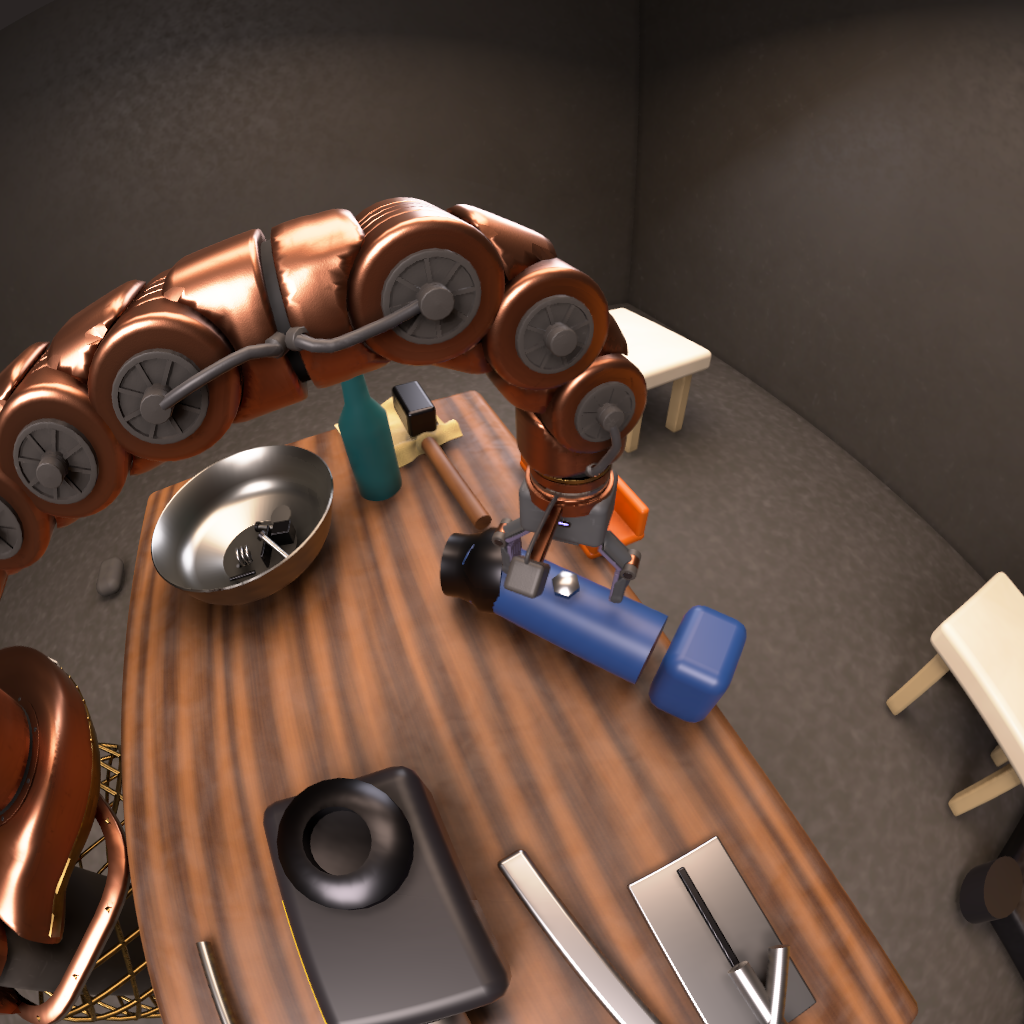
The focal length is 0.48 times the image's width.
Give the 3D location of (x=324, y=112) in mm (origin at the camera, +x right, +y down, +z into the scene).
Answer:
(-923, -1967, 1754)

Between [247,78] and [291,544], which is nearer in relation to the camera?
[291,544]

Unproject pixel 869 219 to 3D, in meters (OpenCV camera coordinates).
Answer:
(1.481, -1.212, 1.417)

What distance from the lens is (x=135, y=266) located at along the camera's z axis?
1.802m

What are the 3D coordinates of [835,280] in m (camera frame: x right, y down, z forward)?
(1.450, -1.037, 1.718)

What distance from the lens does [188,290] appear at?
6.57 inches

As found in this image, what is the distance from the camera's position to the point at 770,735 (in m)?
1.123

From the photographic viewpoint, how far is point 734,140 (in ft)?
6.028

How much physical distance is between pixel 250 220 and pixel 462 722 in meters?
2.594

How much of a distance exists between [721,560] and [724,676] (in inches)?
50.55

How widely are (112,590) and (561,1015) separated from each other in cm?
201.0

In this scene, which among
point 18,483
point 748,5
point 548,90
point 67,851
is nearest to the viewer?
point 18,483

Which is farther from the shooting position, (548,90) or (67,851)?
(548,90)

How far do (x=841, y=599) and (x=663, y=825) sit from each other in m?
1.424

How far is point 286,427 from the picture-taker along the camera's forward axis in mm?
2251

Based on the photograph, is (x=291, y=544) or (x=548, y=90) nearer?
(x=291, y=544)

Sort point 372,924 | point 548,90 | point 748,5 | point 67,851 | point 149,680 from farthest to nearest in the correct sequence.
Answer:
point 548,90, point 748,5, point 149,680, point 67,851, point 372,924

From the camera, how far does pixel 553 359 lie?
25.2cm

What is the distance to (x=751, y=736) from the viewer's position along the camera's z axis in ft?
3.706

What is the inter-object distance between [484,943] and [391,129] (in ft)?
9.490

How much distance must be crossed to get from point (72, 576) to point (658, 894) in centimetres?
241.5

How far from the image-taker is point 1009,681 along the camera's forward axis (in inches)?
28.08

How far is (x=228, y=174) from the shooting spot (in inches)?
69.08
